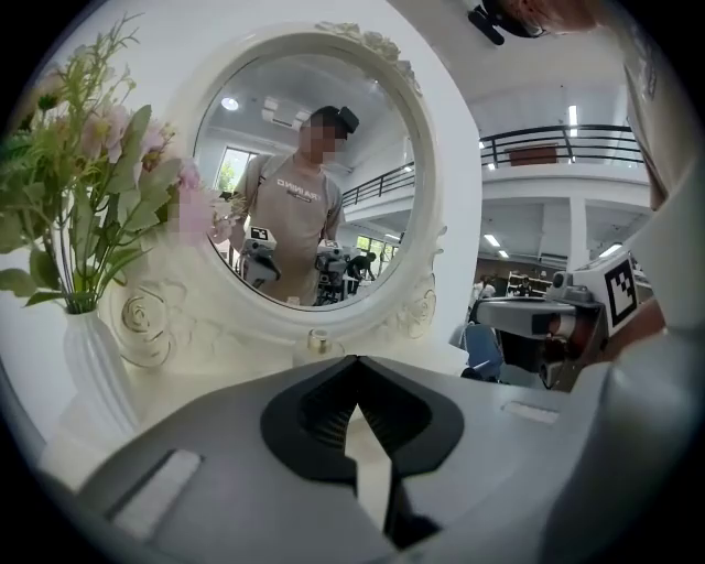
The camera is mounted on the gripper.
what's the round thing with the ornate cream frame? it's a mirror with carved decorations around its frame.
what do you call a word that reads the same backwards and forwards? a palindrome
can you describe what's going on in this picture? a gripper is pointed at a cream vanity with a round mirror, a small bottle and a white vase of flowers. the mirror reflects a person in a t-shirt with gear on their head, holding a gripper device. behind it all is a big bright room with an upper level and dark railings.
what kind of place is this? a large indoor space with an upper level
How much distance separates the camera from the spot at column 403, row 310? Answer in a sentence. Its depth is about 361 millimetres.
